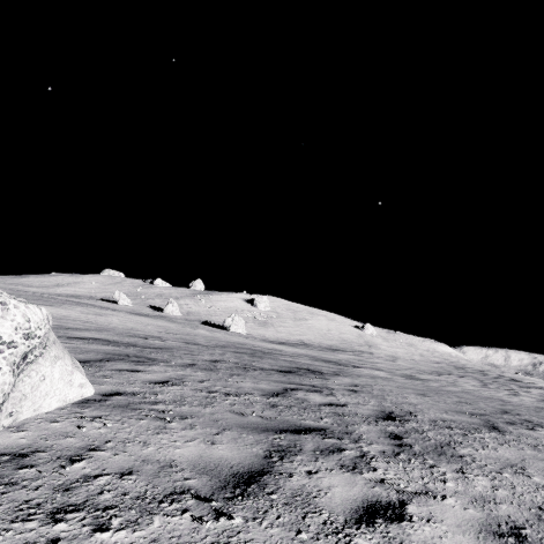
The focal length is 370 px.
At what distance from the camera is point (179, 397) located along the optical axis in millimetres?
5892

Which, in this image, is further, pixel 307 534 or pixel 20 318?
pixel 20 318

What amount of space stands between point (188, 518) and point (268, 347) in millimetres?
22209

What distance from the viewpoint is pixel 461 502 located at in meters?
3.29

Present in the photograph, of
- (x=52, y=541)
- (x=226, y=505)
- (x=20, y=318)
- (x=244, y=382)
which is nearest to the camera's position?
(x=52, y=541)

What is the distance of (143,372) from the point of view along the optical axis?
7483 millimetres

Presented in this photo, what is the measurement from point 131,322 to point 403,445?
2077 centimetres

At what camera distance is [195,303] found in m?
68.5

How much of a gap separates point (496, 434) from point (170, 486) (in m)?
5.77

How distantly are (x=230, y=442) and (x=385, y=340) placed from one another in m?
78.2

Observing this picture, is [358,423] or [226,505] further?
[358,423]

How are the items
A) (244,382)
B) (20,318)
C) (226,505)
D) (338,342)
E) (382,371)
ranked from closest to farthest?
(226,505) → (20,318) → (244,382) → (382,371) → (338,342)

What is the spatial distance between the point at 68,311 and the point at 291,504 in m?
22.7

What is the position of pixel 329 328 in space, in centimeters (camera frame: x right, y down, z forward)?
(1124, 1136, 7156)

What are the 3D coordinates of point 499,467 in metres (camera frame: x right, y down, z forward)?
(2.65, 2.29, 4.28)

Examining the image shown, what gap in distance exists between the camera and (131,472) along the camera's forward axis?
3.17 metres

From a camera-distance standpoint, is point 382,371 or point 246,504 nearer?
point 246,504

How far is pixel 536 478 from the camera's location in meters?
4.05

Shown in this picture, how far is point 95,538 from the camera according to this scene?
2.31m

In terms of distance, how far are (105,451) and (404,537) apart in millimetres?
2681

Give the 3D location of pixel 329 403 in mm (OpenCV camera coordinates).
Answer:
(1115, 2569, 7103)

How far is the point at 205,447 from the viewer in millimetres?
3854

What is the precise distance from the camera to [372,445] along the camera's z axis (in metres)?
4.56
